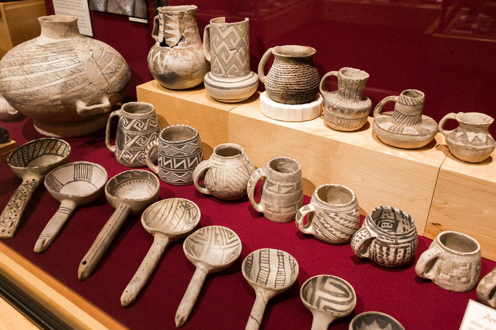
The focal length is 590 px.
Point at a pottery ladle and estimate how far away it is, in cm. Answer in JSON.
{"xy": [124, 204], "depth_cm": 121.8}
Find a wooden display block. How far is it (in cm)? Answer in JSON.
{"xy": [344, 159], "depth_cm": 122.2}
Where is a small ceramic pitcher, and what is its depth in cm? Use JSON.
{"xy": [278, 189], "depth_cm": 118.1}
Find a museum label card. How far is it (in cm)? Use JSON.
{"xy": [72, 5], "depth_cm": 182.7}
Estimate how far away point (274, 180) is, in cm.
117.6
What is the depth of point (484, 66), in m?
1.155
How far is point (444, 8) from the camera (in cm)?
115.6
